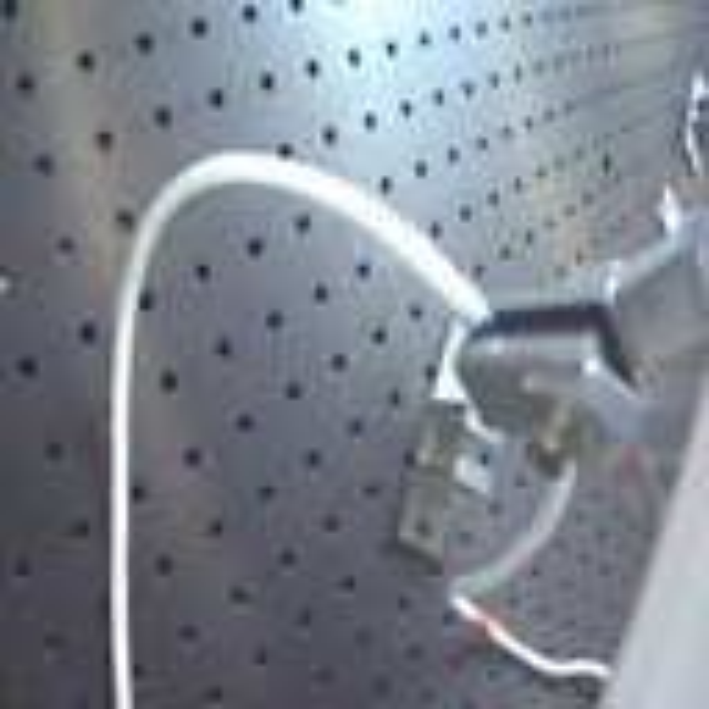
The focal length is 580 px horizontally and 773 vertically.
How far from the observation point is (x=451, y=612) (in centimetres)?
30.5

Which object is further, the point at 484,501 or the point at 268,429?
the point at 484,501

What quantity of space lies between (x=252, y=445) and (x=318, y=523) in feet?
0.140

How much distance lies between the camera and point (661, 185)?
1.496ft

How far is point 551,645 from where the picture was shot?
36.1 cm

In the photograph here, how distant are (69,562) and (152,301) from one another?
0.277ft

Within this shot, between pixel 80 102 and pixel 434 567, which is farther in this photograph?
pixel 434 567

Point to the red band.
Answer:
(484, 617)

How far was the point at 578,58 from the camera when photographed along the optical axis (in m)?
0.385

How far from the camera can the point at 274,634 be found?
0.244 m

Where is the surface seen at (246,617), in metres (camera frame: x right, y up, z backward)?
(-0.048, -0.083, -0.236)

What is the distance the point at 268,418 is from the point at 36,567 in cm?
10.6

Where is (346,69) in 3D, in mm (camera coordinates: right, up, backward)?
(-6, 104, -265)

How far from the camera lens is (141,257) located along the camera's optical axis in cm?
17.0

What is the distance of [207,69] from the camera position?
0.736 feet

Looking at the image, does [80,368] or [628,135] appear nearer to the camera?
[80,368]

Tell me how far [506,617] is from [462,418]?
0.398 ft

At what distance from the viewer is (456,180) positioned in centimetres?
30.7
